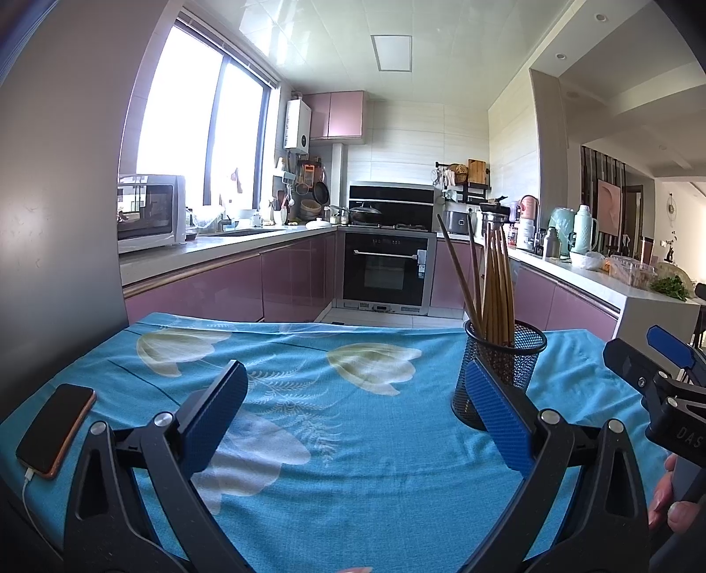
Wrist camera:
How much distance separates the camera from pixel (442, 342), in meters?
0.415 meters.
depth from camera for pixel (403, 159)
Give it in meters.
2.717 meters.
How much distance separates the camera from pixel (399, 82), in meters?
2.091 meters.
